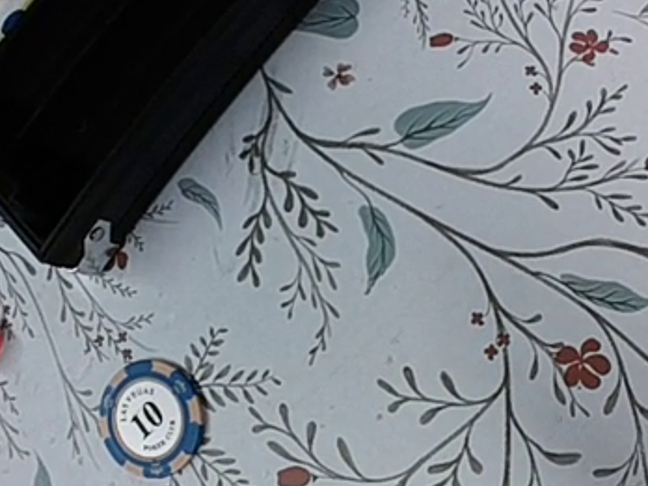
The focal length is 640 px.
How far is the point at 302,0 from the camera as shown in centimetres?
21.7

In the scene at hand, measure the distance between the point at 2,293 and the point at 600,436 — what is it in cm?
22.2

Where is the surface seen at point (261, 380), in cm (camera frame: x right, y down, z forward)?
(-2.0, 4.4, 19.8)

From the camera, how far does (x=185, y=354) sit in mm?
207

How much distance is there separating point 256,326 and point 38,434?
0.10 m

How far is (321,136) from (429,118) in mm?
37

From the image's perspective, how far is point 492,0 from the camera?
8.20 inches

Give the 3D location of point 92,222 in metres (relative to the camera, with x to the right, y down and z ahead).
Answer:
(-0.076, -0.007, 0.200)

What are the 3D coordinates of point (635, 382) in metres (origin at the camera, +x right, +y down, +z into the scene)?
(0.091, 0.042, 0.168)

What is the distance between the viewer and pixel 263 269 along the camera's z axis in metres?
0.21

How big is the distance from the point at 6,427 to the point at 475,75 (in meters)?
0.22

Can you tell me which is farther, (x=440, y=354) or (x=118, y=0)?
(x=118, y=0)

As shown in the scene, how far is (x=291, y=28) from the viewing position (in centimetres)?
22.3

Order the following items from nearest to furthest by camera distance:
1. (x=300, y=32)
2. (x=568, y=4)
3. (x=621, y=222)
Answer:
(x=621, y=222), (x=568, y=4), (x=300, y=32)

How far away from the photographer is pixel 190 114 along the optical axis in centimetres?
21.0

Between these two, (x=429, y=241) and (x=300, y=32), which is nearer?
(x=429, y=241)

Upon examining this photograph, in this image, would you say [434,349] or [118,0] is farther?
[118,0]

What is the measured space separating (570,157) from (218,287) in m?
0.12

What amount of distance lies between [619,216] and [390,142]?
77 mm

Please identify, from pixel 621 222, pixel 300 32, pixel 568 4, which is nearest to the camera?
pixel 621 222

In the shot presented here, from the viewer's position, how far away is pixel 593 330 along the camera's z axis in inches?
6.90

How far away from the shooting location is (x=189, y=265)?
213 millimetres

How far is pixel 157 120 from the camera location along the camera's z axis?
0.20 metres
